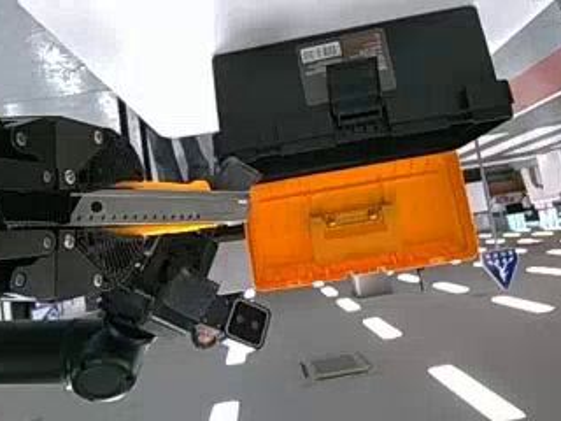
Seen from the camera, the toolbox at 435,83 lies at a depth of 0.445 m.
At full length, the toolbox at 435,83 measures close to 0.328 m.
